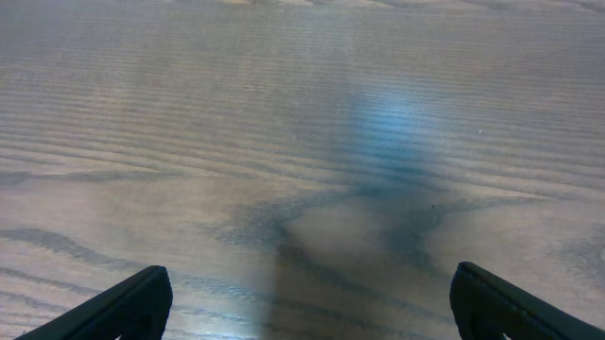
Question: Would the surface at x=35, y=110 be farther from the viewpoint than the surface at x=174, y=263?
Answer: Yep

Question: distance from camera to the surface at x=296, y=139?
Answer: 0.228 m

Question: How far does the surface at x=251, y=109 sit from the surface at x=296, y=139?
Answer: 0.045 m

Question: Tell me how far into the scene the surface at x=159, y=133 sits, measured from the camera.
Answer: 0.236 m

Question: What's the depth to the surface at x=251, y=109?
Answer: 0.241 m

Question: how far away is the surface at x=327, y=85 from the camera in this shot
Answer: 0.247 m

